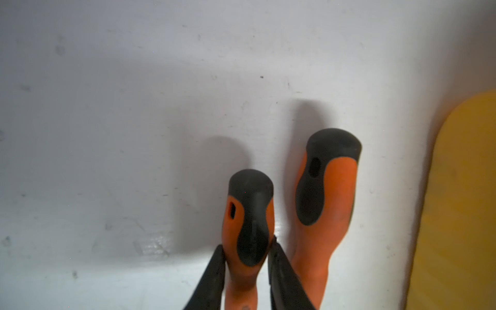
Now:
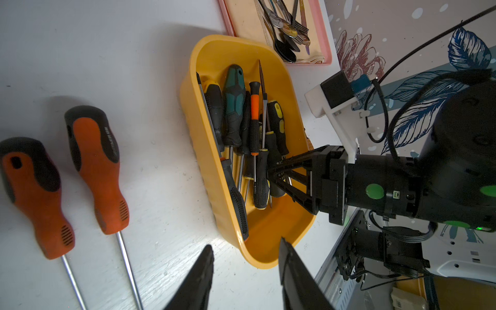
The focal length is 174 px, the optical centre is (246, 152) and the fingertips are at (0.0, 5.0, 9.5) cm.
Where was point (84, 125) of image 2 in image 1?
[342, 168]
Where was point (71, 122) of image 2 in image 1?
[327, 156]
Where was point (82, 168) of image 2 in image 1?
[312, 226]
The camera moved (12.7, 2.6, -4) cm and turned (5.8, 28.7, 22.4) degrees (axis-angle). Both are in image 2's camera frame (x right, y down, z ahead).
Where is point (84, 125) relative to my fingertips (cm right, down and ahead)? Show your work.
In image 1: (342, 168)
Lens distortion: small
Corrected for the turn = (342, 168) rotated by (-5.8, -28.7, -22.4) degrees = (251, 165)
Shift in x = 251 − 84 = 167 px
Pixels from centre = 251 − 246 = 5 px
Depth = (focal length × move right − pixels from centre × move ahead) / shift = (174 × 12.7 − 5 × (-4)) / 167 = (2209.8 − (-20)) / 167 = 2229.8 / 167 = 13.4 cm
Right of the camera ≈ -12.6 cm
Down from the camera ≈ -1.9 cm
Offset = (right, down, depth) − fingertips = (-12.6, -1.9, 13.4) − (0.0, 5.0, 9.5) = (-12.6, -6.9, 3.9) cm
Would the fingertips close on that exact spot? no
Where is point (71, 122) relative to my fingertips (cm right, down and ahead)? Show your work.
In image 1: (327, 156)
Lens distortion: small
Corrected for the turn = (327, 156) rotated by (-5.8, -28.7, -22.4) degrees = (236, 160)
Shift in x = 236 − 71 = 165 px
Pixels from centre = 236 − 246 = -10 px
Depth = (focal length × move right − pixels from centre × move ahead) / shift = (174 × 12.7 − (-10) × (-4)) / 165 = (2209.8 − 40) / 165 = 2169.8 / 165 = 13.2 cm
Right of the camera ≈ -13.3 cm
Down from the camera ≈ -2.1 cm
Offset = (right, down, depth) − fingertips = (-13.3, -2.1, 13.2) − (0.0, 5.0, 9.5) = (-13.3, -7.1, 3.7) cm
Would the fingertips close on that exact spot? no
